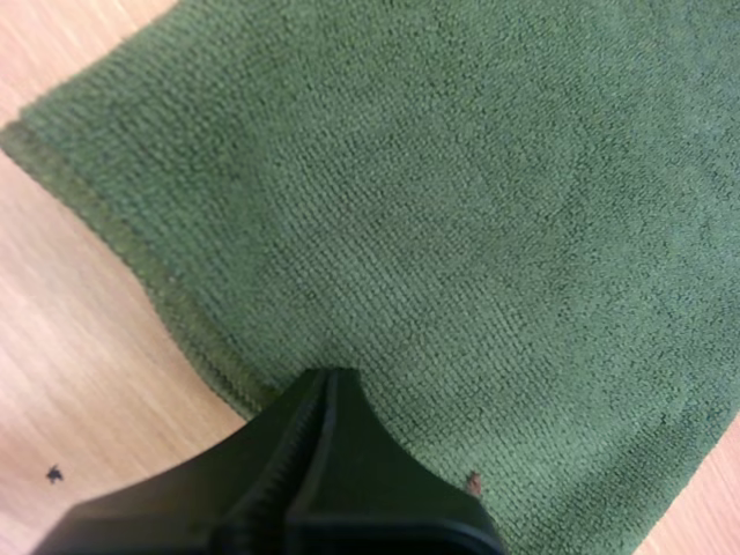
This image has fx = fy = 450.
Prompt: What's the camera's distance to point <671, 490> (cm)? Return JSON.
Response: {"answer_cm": 15.6}

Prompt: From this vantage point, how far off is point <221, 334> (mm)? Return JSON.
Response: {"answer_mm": 103}

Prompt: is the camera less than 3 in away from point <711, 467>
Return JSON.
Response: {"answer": false}

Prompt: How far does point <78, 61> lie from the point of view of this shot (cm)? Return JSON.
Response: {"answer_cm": 9.9}

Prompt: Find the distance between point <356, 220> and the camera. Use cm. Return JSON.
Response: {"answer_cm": 11.5}

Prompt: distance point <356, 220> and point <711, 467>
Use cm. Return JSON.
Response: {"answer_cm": 18.4}

